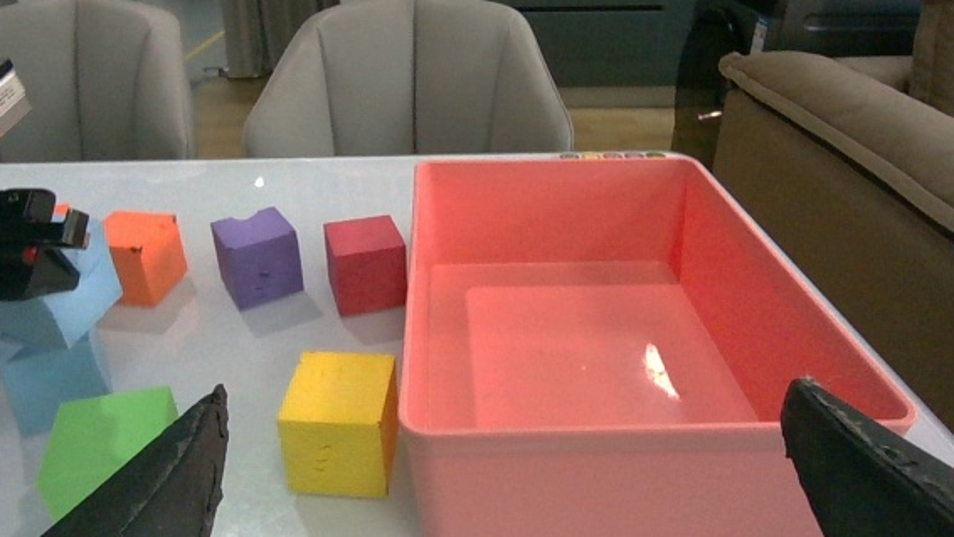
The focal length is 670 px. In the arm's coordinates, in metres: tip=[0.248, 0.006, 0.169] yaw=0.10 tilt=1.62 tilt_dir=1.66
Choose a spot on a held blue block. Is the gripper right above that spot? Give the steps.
Held blue block: pixel (53, 298)
Going straight down, the gripper lands: below the picture
Error right in the picture ≈ -0.228 m
Error up in the picture ≈ 0.253 m
Picture right, in the arm's axes = (cos(yaw), sin(yaw)) = (cos(0.10), sin(0.10)) = (0.995, 0.100)
Picture up, in the arm's axes = (-sin(yaw), cos(yaw)) = (-0.100, 0.995)
Move = error right * picture right + error up * picture up = -0.228 * (0.995, 0.100) + 0.253 * (-0.100, 0.995) = (-0.252, 0.229) m
Target = tip + move = (0.248, 0.006) + (-0.252, 0.229) = (-0.004, 0.235) m
Length of the move = sqrt((-0.252)^2 + 0.229^2) = 0.341 m
Lined up (within 0.02 m)? 0.341 >= 0.02, so no
